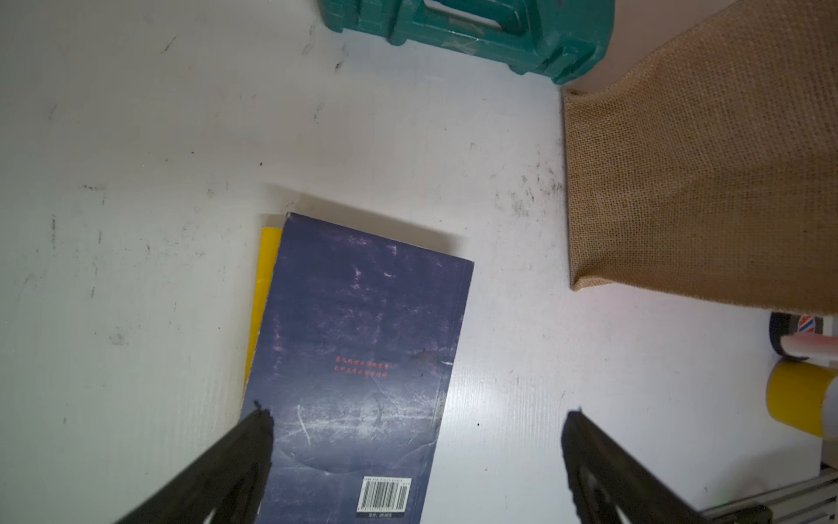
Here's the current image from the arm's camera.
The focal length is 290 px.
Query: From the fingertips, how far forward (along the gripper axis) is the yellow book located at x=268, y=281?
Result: 11.8 cm.
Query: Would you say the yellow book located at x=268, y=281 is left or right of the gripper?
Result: Left.
